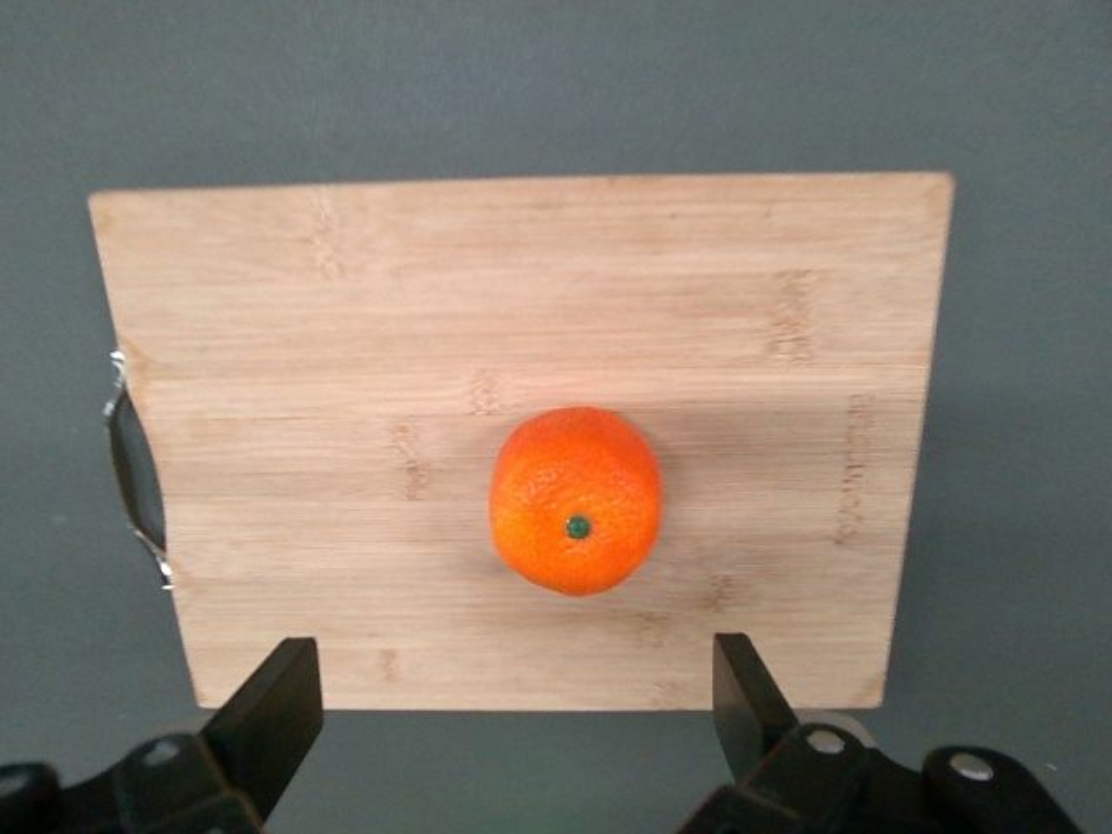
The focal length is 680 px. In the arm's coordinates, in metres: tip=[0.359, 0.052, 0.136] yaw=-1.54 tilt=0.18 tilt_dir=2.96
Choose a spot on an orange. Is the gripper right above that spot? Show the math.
Orange: at (577, 476)
Where the gripper would land: (539, 547)
Gap right in the image: about 0.014 m
Gap up in the image: about 0.025 m
Image right, in the arm's axes = (cos(yaw), sin(yaw)) = (cos(-1.54), sin(-1.54)) = (0.031, -1.000)
Image up, in the arm's axes = (-sin(yaw), cos(yaw)) = (1.000, 0.031)
Move = gap right * image right + gap up * image up = 0.014 * (0.031, -1.000) + 0.025 * (1.000, 0.031) = (0.025, -0.013) m
New position = tip + move = (0.359, 0.052) + (0.025, -0.013) = (0.384, 0.039) m
Distance to move = sqrt(0.025^2 + (-0.013)^2) = 0.028 m
Lined up (within 0.02 m)? 0.028 >= 0.02, so no
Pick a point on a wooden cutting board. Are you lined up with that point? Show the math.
Wooden cutting board: at (337, 348)
Where the gripper would land: (539, 547)
Gap right in the image: about -0.084 m
Gap up in the image: about 0.063 m
Image right, in the arm's axes = (cos(yaw), sin(yaw)) = (cos(-1.54), sin(-1.54)) = (0.031, -1.000)
Image up, in the arm's axes = (-sin(yaw), cos(yaw)) = (1.000, 0.031)
Move = gap right * image right + gap up * image up = -0.084 * (0.031, -1.000) + 0.063 * (1.000, 0.031) = (0.060, 0.086) m
New position = tip + move = (0.359, 0.052) + (0.060, 0.086) = (0.419, 0.138) m
Distance to move = sqrt(0.060^2 + 0.086^2) = 0.105 m
Lined up (within 0.02 m)? 0.105 >= 0.02, so no
